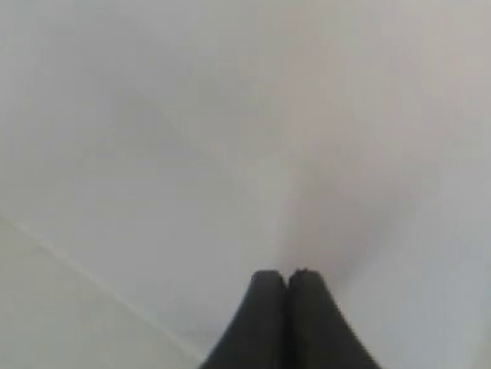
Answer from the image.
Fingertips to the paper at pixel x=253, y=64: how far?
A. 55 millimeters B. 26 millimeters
A. 55 millimeters
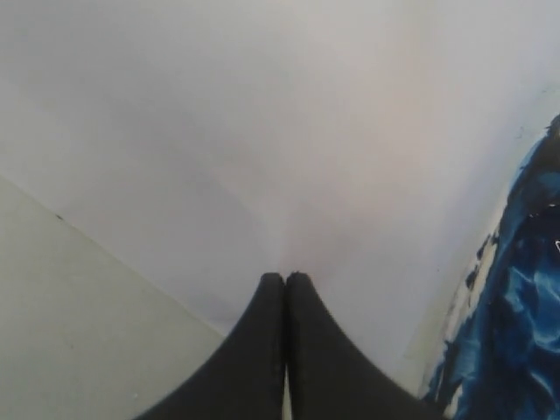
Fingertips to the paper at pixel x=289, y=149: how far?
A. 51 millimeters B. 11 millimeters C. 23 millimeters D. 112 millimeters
A. 51 millimeters
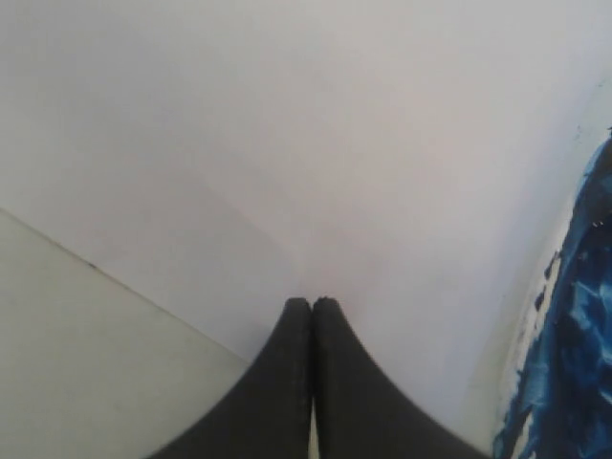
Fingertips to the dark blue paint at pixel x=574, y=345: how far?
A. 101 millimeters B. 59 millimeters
A. 101 millimeters
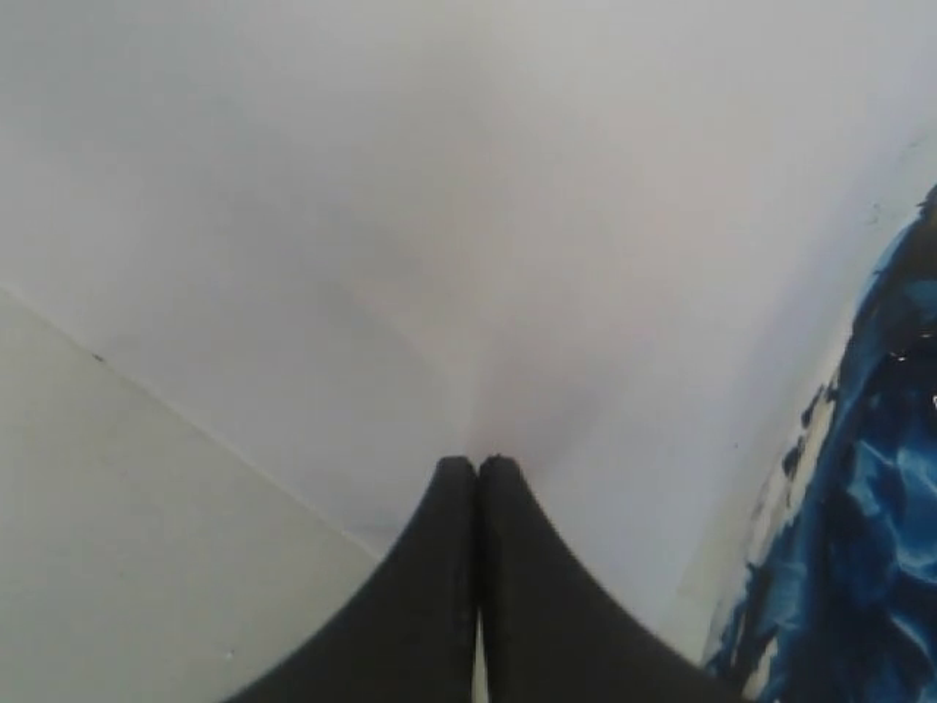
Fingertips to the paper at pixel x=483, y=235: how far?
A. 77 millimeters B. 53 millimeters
B. 53 millimeters
